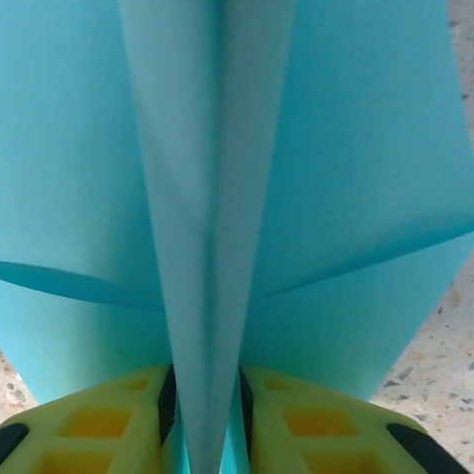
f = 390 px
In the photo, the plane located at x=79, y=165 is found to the left of the gripper.
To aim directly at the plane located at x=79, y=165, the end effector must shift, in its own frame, up.
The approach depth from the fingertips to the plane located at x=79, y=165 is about 0.7 centimetres.
